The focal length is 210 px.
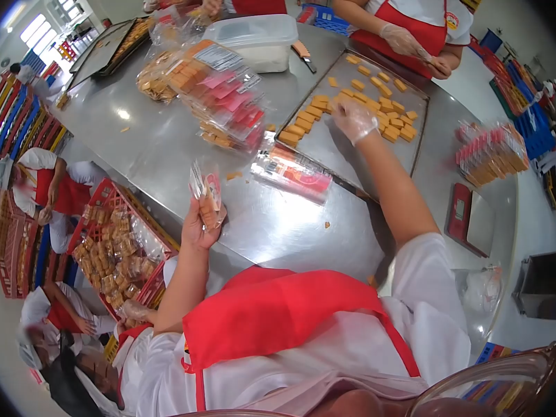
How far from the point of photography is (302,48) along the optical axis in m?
0.507

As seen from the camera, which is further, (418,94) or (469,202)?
(418,94)

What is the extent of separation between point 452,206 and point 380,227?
0.771 ft

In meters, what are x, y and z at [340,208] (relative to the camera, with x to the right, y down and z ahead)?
(0.129, 0.000, 0.428)

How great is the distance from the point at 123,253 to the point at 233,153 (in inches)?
38.62

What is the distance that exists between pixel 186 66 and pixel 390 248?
52.2cm

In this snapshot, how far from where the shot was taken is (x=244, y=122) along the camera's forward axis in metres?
0.363

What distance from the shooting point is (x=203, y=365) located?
0.578ft

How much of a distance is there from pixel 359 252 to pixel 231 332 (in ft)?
0.984

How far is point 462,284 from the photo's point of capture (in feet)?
1.208

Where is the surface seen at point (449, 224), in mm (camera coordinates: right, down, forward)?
(428, 38, 403)

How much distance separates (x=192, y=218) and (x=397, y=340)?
0.365 m

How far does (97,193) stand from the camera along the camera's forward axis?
3.308ft

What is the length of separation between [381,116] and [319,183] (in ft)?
0.856

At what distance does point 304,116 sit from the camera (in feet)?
1.457

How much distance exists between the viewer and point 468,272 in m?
0.365

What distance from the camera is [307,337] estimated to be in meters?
0.194

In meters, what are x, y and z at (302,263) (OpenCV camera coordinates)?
(0.049, 0.109, 0.409)

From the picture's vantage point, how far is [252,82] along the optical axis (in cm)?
29.5
